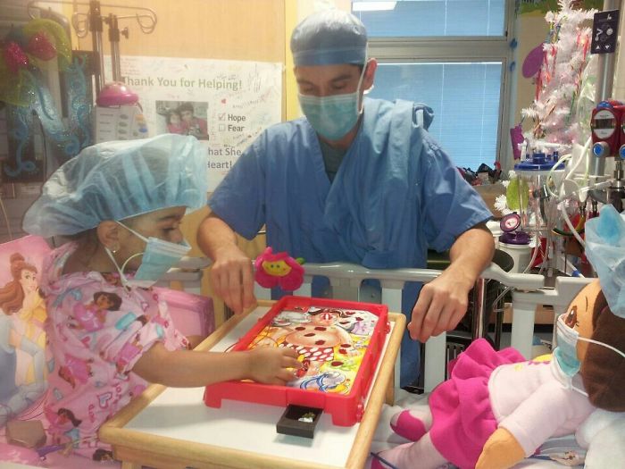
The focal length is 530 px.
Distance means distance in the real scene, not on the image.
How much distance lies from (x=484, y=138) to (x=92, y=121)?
12.2ft

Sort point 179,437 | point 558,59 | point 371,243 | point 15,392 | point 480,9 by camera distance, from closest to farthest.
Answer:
point 179,437, point 15,392, point 371,243, point 558,59, point 480,9

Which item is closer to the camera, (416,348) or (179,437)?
(179,437)

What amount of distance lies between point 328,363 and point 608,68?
64.6 inches

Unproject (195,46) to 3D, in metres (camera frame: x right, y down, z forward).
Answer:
(-0.53, -0.85, 2.39)

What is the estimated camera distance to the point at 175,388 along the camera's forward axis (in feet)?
3.45

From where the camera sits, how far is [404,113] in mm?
1644

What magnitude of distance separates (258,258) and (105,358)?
1.52ft

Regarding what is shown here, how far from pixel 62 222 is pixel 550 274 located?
86.7 inches

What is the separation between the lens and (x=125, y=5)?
1924mm

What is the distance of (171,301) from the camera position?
1.55 metres

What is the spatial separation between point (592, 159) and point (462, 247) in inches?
38.6

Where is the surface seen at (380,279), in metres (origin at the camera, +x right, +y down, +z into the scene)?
(0.19, 0.13, 1.50)

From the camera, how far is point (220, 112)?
2.46 metres

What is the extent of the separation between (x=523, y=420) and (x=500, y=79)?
13.3 ft

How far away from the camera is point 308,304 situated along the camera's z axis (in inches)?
54.6

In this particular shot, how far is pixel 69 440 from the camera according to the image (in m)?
1.17

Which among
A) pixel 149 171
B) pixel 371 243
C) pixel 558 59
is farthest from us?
pixel 558 59

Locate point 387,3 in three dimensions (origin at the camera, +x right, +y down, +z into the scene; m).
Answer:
(0.63, -1.93, 4.43)

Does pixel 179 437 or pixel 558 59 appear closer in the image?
pixel 179 437

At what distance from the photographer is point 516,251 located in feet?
8.68

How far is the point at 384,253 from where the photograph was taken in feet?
5.18

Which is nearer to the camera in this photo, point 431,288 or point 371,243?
point 431,288
